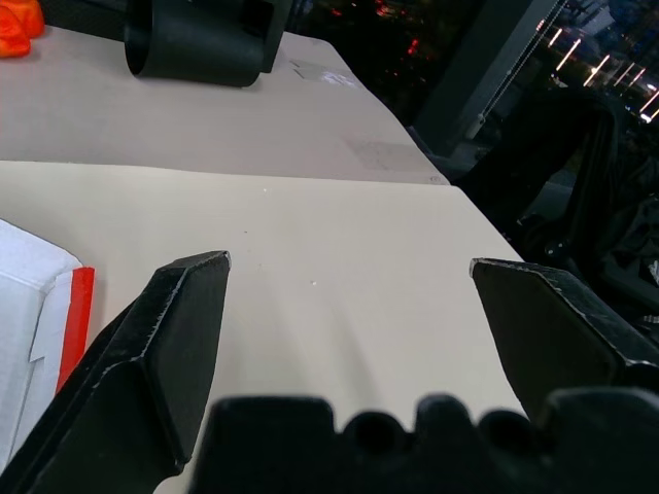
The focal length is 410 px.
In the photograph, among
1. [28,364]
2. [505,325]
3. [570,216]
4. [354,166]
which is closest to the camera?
[505,325]

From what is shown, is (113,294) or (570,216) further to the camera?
(570,216)

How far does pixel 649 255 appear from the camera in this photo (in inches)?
33.44

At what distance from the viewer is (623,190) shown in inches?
31.71

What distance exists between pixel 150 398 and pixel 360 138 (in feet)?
1.437

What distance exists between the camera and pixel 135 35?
35.5 centimetres

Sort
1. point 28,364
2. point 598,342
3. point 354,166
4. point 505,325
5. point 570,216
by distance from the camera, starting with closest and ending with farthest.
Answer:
point 598,342, point 505,325, point 28,364, point 354,166, point 570,216

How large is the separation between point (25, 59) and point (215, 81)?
0.156m

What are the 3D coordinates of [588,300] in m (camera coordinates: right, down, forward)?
(0.046, 0.009, 0.069)

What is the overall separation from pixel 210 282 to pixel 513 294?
64 mm

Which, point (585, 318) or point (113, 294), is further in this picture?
point (113, 294)

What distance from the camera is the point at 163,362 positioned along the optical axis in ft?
0.201

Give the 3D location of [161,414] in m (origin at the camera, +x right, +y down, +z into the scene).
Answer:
(-0.025, 0.026, 0.062)

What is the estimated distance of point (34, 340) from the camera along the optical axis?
0.155 meters

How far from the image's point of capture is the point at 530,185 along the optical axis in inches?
33.28

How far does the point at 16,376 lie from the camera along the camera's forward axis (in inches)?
5.71

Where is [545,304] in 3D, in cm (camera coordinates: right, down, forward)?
(4.0, 1.0, 7.3)

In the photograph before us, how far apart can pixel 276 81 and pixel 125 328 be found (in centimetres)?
48.6

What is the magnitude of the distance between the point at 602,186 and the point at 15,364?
934 millimetres

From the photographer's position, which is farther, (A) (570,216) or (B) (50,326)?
(A) (570,216)

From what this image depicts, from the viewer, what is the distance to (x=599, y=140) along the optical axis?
77.0cm

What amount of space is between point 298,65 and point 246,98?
0.613 feet

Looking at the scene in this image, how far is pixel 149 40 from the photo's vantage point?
35.8 centimetres
